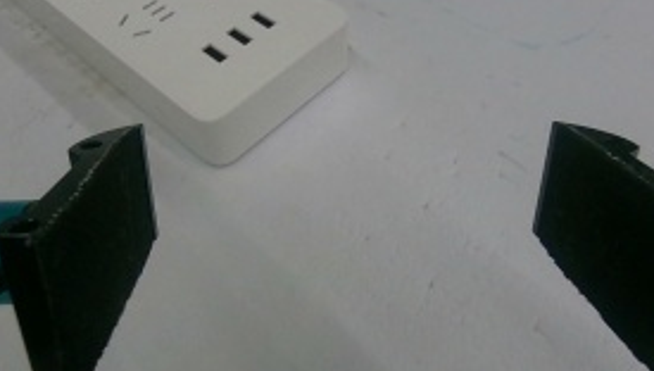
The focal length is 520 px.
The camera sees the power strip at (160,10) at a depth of 0.23 m.
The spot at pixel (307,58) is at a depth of 0.22 m.
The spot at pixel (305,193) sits 0.21 m from the camera.
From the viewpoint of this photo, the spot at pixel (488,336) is 0.18 m away.
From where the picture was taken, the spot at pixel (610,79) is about 0.25 m away.
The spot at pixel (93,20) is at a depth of 0.23 m.
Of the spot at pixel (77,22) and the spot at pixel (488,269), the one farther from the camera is the spot at pixel (77,22).
